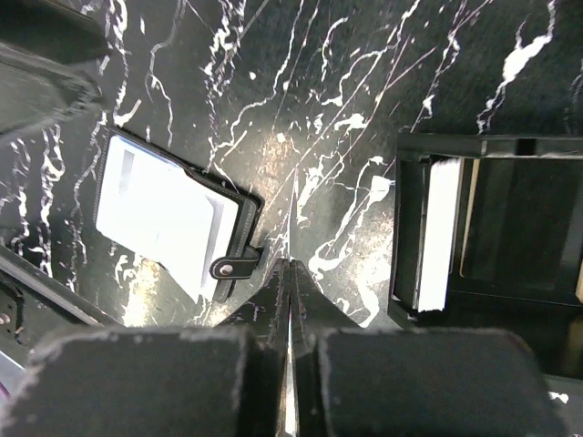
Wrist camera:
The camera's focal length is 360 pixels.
Check which of the surface at (324, 328) and the surface at (207, 41) is farther from the camera. Use a full sentence. In terms of distance to the camera, between the surface at (324, 328) and the surface at (207, 41) the larger belongs to the surface at (207, 41).
Which is the closer of the two, the surface at (378, 70) or the surface at (364, 289)? Use a full sentence. Of the surface at (378, 70) and the surface at (364, 289), the lower depth value goes to the surface at (378, 70).
How far back from the surface at (322, 76) is the surface at (30, 238) along the optical axis? Use a full sentence. The range offset of the surface at (30, 238) beyond the surface at (322, 76) is 15.5 centimeters.
How far off is the surface at (153, 13) from whoever took this picture? Use a full sentence. The estimated depth of the surface at (153, 13) from the camera is 27.0 centimeters.
